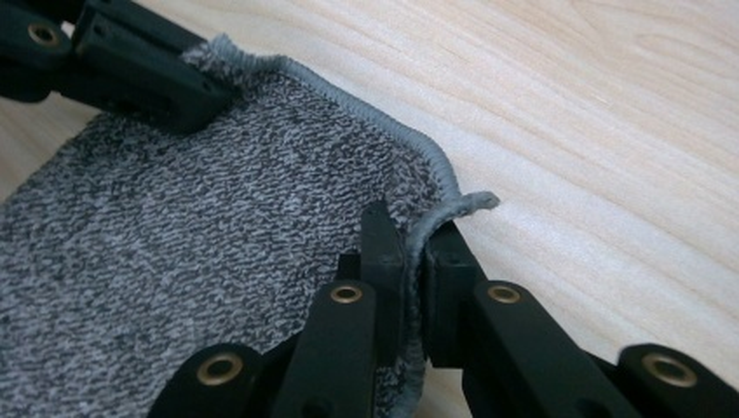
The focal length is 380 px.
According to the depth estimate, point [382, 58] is 139 millimetres from the camera.
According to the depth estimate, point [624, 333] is 106 millimetres from the camera.
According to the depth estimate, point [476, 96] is 132 millimetres from the camera.
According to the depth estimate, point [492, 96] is 132 millimetres from the camera.
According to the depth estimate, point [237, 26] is 147 millimetres from the camera.
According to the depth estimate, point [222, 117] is 108 millimetres from the camera.
